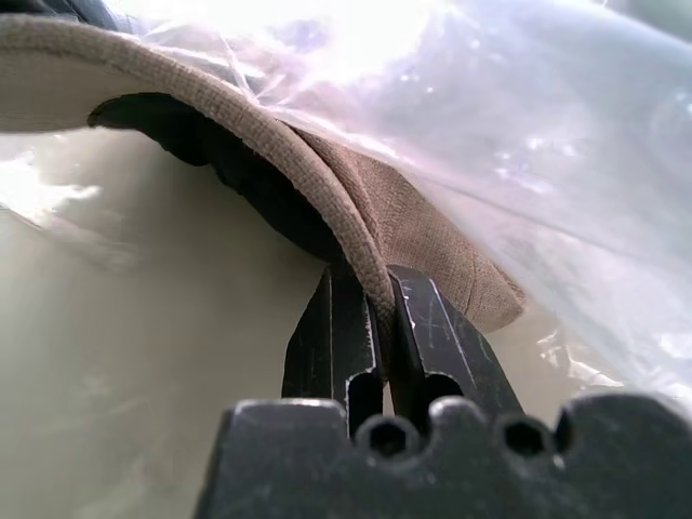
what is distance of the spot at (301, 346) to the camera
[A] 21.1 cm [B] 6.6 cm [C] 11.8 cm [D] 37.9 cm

[B] 6.6 cm

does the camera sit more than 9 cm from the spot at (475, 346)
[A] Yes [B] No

[B] No

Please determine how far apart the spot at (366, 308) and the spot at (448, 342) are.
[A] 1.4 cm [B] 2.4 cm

[A] 1.4 cm

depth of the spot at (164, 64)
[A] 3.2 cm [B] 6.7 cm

[B] 6.7 cm

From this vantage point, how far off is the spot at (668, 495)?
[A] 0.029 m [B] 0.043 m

[B] 0.043 m

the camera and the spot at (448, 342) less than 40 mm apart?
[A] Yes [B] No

[B] No

